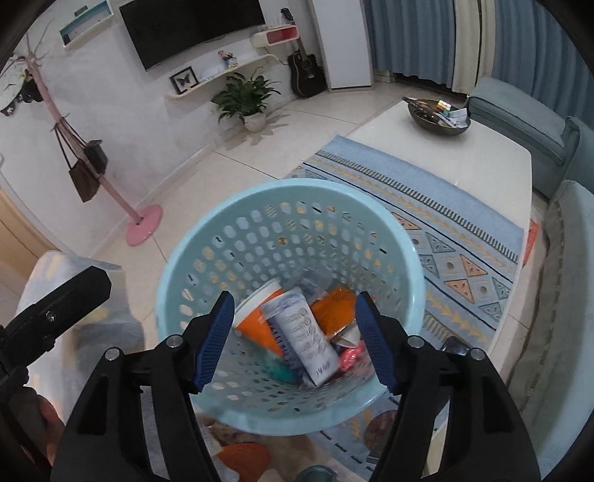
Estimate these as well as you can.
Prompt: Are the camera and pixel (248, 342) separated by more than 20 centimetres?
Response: Yes

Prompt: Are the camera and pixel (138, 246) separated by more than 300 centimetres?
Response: No

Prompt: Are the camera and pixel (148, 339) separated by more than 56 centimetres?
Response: Yes

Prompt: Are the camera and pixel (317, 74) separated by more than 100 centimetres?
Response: Yes

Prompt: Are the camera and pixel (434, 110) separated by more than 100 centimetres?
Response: No

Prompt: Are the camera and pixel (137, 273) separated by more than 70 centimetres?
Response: Yes

